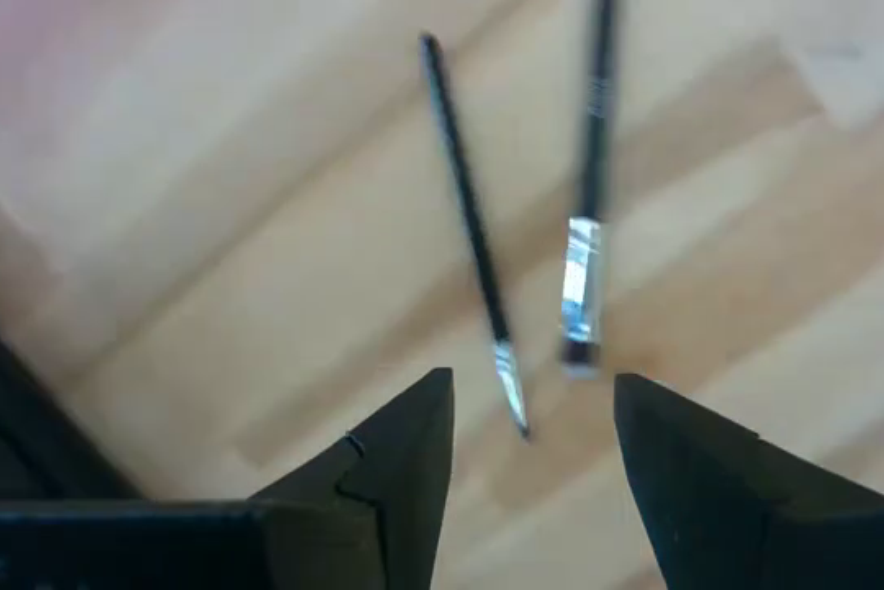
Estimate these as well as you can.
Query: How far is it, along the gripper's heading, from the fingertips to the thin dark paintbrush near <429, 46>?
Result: 9.6 centimeters or so.
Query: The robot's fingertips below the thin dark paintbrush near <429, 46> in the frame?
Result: Yes.
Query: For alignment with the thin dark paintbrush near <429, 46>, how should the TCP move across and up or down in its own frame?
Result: Move 3.0 centimeters to the left and 7.4 centimeters up.
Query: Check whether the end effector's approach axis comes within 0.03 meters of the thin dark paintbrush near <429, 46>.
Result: No.
